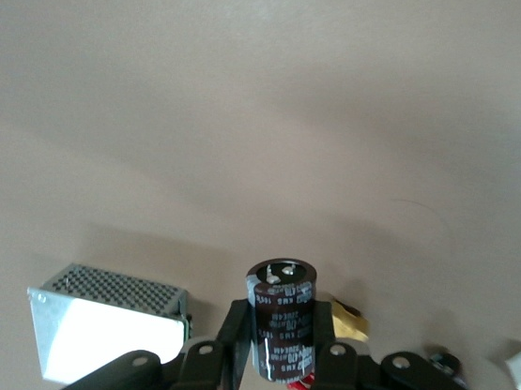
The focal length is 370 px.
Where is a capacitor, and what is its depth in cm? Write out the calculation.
Location: (280, 284)
Endpoints: (281, 259), (281, 382)
Size in the image = 382 - 259 = 123 px
Actual size ≈ 5.3 cm
Distance from the camera = focal length · actual size / size in the image = 370 · 5.3 / 123 = 15.9 cm
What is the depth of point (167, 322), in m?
0.278
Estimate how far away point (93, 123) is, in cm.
26.7
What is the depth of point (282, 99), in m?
0.245
